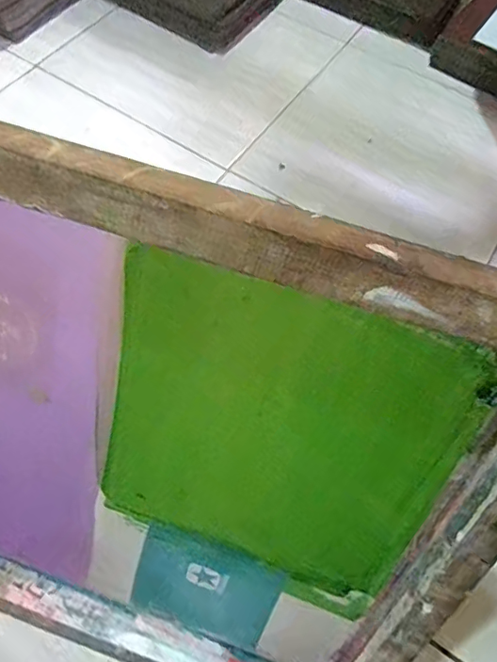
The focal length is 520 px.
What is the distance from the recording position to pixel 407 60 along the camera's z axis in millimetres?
924

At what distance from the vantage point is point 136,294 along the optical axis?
31.1 cm

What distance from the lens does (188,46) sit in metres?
0.904

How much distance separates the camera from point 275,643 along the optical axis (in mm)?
620

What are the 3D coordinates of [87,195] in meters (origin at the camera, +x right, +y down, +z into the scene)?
(-0.078, -0.066, 0.247)

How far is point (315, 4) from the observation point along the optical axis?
982mm

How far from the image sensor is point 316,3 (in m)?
0.980

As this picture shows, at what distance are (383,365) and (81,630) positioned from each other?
38.5 cm

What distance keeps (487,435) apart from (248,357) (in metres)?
0.144

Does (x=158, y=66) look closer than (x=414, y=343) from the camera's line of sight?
No

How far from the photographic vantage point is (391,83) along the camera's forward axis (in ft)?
2.971

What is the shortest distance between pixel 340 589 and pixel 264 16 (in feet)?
3.177

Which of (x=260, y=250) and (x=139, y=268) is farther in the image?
(x=139, y=268)

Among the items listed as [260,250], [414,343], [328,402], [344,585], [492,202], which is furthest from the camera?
[492,202]

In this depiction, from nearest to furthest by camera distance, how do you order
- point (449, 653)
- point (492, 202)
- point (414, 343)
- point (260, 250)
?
point (260, 250) → point (414, 343) → point (449, 653) → point (492, 202)

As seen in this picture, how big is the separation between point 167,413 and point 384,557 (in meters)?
0.189

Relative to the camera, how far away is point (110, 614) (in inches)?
19.55

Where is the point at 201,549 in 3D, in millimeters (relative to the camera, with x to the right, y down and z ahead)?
(-39, 179, 436)

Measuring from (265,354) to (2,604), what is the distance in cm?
38.0

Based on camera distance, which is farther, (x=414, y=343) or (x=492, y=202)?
(x=492, y=202)

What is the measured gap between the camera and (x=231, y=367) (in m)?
0.326

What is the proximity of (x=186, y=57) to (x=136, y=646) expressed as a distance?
867mm

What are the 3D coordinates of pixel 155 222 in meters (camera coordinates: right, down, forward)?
(-0.044, -0.052, 0.245)
